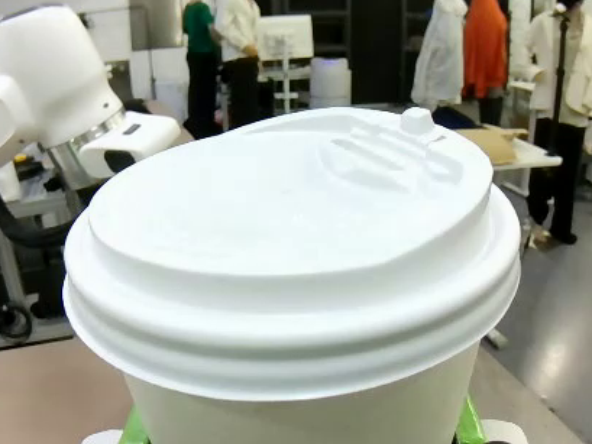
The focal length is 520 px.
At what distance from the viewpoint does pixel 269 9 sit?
20.392 ft

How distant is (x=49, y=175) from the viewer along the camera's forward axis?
7.125 feet

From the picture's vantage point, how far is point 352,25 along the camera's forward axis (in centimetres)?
663.2

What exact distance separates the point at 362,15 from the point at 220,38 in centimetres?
325.0

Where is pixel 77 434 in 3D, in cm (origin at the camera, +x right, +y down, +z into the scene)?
(-30.0, 29.0, 64.3)

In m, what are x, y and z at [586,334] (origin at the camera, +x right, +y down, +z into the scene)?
(1.425, 0.533, 2.273)

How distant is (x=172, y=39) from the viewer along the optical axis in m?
5.949

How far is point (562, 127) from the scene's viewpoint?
281.5 centimetres

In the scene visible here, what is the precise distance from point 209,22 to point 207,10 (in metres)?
0.140

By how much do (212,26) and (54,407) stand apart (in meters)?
3.937

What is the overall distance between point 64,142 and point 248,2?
395.6 cm

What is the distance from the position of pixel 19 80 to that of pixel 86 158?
0.310 ft

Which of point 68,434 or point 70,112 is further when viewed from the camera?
point 68,434

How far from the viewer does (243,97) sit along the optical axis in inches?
166.86

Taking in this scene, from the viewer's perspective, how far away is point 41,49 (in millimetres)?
401

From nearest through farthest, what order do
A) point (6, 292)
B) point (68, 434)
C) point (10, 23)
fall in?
point (10, 23) → point (68, 434) → point (6, 292)

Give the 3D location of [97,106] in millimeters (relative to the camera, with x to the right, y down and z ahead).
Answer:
(-180, -107, 453)

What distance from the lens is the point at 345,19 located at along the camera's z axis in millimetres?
6574

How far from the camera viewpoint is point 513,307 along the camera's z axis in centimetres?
252.7

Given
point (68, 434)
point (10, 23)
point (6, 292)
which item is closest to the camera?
point (10, 23)

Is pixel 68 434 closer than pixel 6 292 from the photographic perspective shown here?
Yes

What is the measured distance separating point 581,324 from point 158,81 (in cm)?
513.8
